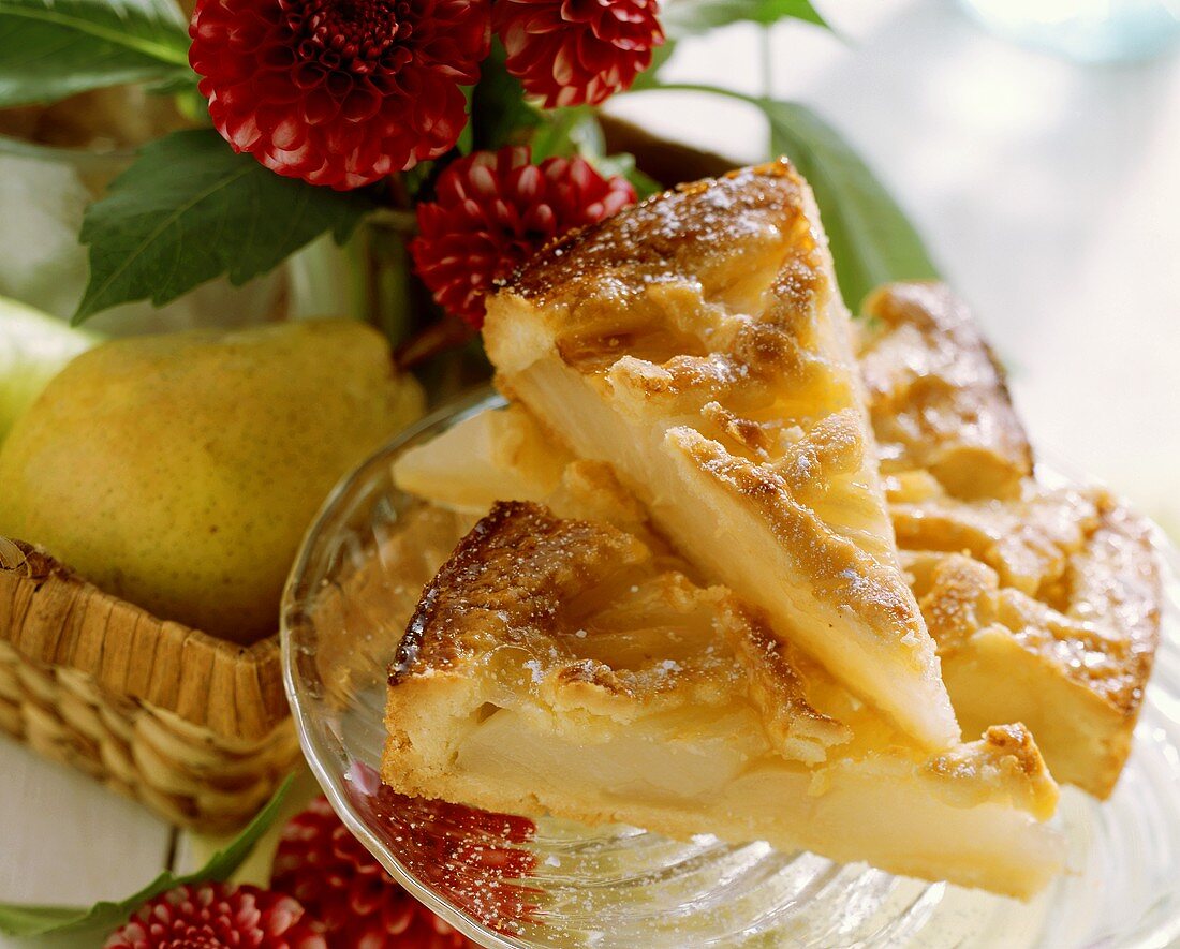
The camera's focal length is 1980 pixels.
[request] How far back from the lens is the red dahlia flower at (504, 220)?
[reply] 44.4 centimeters.
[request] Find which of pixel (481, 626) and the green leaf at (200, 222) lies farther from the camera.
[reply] The green leaf at (200, 222).
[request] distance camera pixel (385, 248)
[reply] 50.7 centimeters.
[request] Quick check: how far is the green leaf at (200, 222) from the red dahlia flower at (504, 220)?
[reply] 7.0 centimeters.
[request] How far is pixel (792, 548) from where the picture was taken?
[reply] 37.5 centimeters.
